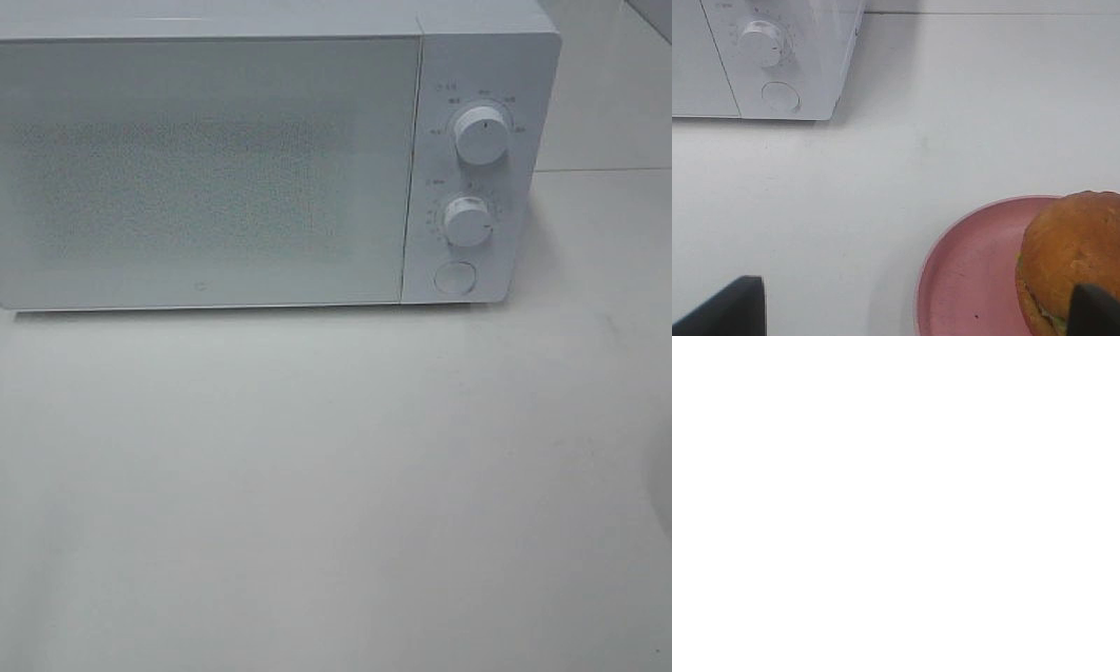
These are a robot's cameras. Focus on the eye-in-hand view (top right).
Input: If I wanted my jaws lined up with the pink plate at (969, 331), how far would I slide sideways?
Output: right by 4 cm
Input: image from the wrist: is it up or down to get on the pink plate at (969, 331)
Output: down
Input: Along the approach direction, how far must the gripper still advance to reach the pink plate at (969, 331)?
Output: 21 cm
